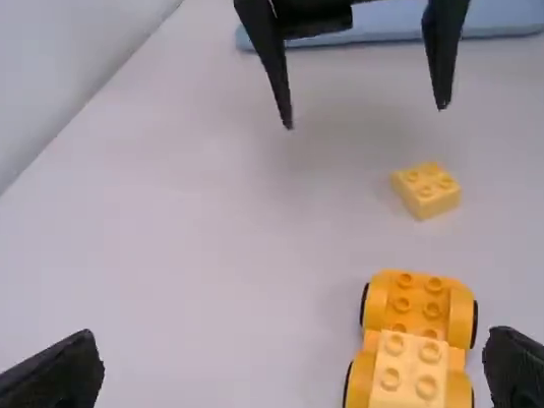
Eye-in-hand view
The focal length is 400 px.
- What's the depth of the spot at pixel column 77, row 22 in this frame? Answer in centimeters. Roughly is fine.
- The depth is 52 centimeters.
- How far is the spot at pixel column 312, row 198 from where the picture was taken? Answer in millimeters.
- 320 millimeters, roughly.
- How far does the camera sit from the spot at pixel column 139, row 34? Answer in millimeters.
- Estimated at 626 millimeters.
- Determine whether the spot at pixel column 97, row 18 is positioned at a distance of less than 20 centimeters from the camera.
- nope
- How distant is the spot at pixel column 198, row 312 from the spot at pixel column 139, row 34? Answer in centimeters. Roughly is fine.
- Best guess: 51 centimeters.
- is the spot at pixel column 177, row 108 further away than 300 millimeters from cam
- yep
